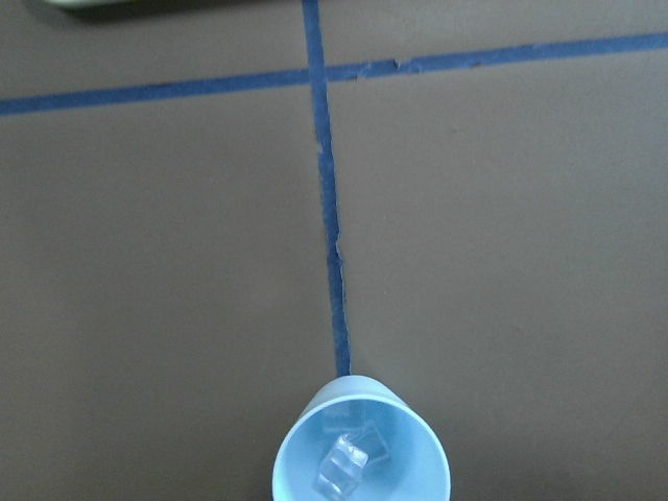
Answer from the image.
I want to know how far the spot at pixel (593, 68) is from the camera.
0.294 m

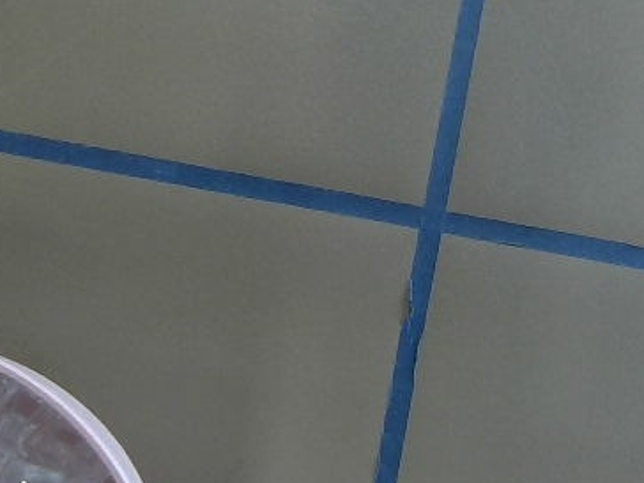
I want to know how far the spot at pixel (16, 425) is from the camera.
0.308 m

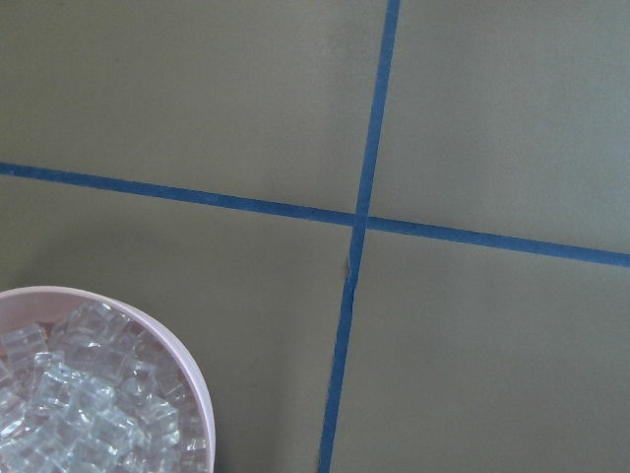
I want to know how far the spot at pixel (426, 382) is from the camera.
0.353 m

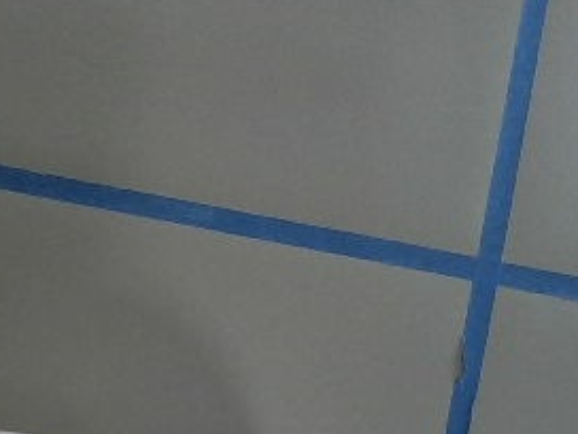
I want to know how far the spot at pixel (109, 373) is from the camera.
0.409 m

